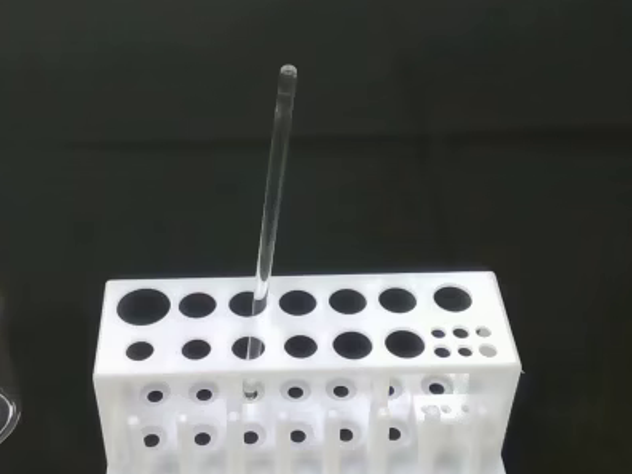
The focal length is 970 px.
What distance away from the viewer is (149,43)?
35.81 inches

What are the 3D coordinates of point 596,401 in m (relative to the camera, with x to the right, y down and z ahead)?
(0.174, 0.102, 0.626)

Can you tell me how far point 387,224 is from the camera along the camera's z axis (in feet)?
2.423

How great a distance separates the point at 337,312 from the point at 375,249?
0.567 ft

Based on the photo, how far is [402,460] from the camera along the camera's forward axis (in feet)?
1.892

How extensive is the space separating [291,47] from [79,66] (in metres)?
0.198

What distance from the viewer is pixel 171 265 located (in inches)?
27.49

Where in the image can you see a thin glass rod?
[268,203]

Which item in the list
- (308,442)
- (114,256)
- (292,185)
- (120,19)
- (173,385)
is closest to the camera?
(173,385)

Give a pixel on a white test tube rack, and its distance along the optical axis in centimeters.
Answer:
[305,390], 54.9 centimeters

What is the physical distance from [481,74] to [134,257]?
37.4 centimetres

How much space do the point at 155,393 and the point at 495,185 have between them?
352 millimetres

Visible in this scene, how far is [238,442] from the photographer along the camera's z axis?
0.573 m

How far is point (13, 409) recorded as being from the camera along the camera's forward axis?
0.588 metres

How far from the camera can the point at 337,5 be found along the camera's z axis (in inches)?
38.18

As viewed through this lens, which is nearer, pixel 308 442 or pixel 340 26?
pixel 308 442

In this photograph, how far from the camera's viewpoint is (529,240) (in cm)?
73.1

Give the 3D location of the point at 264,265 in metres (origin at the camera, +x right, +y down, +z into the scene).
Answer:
(-0.028, 0.016, 0.534)

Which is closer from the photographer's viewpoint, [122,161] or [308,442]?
[308,442]
